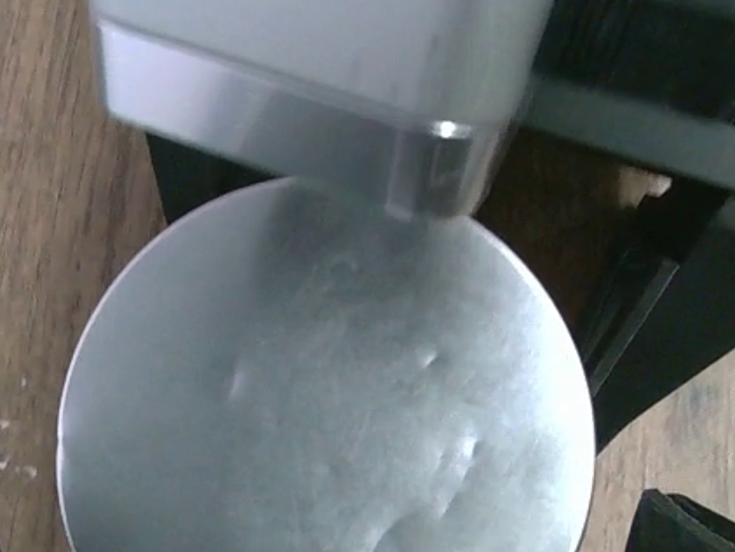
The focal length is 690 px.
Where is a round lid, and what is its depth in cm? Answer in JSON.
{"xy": [328, 417], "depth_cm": 10.3}
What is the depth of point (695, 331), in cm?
11.3
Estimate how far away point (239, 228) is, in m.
0.111
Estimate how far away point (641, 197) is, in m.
0.165
